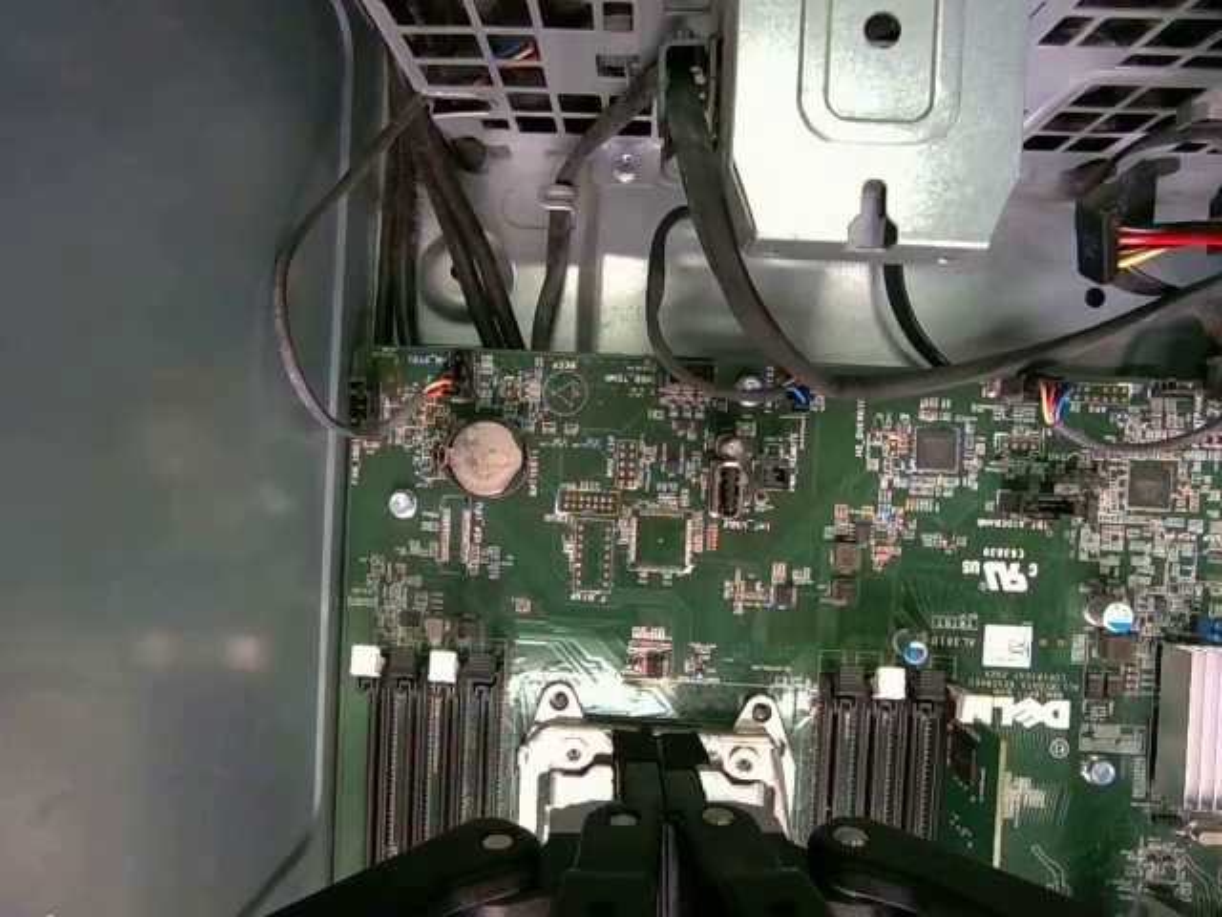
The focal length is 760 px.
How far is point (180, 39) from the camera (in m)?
0.131
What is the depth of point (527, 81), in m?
0.184
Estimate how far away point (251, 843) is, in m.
0.172
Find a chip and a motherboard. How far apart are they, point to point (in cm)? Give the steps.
Chip: pixel (1152, 478), depth ~ 20.3 cm
Motherboard: pixel (930, 619), depth ~ 20.6 cm
Offset across the image ~ 7.1 cm
Depth offset = 20.6 - 20.3 = 0.3 cm
Total distance = sqrt(offset across the image**2 + depth offset**2) = sqrt(7.1**2 + 0.3**2) = 7.1 cm
